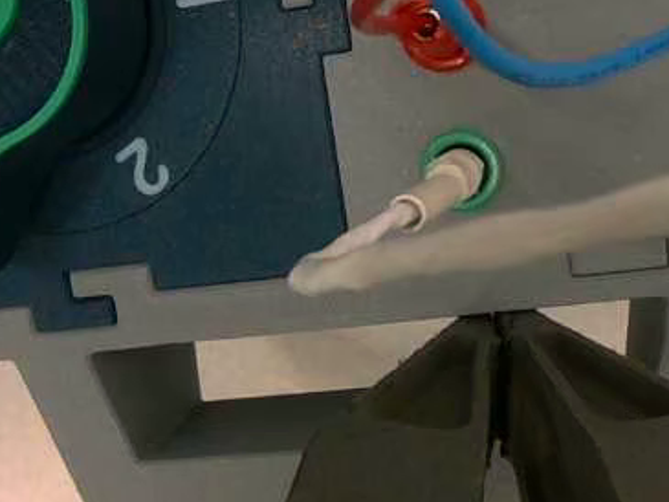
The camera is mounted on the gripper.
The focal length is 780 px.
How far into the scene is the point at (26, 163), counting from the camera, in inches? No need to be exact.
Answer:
5 in
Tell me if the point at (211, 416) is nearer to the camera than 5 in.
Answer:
no
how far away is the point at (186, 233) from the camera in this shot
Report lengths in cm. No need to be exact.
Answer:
14 cm
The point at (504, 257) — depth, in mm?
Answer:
129 mm
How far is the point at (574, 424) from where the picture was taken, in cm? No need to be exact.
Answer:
9 cm
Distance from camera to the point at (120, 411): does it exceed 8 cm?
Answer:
yes
